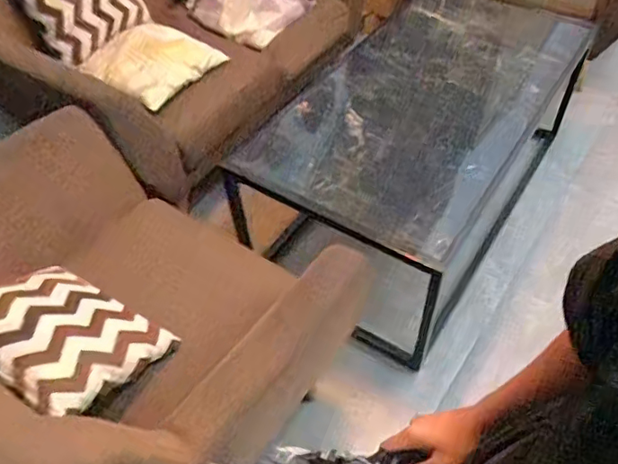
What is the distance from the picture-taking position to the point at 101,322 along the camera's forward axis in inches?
41.59

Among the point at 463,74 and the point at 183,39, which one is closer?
the point at 463,74

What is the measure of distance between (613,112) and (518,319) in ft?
2.76

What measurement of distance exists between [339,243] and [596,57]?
103.7 centimetres

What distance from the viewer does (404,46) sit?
1.92 meters

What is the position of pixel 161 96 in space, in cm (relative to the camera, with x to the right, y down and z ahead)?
(-46.9, -43.4, 183.5)

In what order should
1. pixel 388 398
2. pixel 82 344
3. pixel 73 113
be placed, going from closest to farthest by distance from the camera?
pixel 82 344
pixel 73 113
pixel 388 398

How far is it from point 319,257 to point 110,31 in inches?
38.07

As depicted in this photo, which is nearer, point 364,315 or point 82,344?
point 82,344

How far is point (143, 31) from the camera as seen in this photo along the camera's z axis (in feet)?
5.88

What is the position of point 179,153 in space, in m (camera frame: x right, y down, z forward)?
(-0.394, -0.240, 1.739)

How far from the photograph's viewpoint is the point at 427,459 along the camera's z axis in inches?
23.93

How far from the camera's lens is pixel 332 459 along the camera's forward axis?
24.25 inches

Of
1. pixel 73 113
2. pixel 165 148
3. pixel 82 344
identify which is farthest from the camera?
pixel 165 148

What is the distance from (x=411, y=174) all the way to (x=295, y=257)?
44.2 centimetres

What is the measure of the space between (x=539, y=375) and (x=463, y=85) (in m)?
1.29

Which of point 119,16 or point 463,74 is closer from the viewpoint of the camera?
point 463,74

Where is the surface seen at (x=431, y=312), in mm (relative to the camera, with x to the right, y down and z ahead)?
(380, 249, 1626)

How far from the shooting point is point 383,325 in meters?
1.67

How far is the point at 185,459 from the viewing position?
2.651ft

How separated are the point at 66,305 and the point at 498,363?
1.20 metres

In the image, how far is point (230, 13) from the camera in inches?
83.61

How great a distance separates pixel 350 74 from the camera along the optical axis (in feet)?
5.74
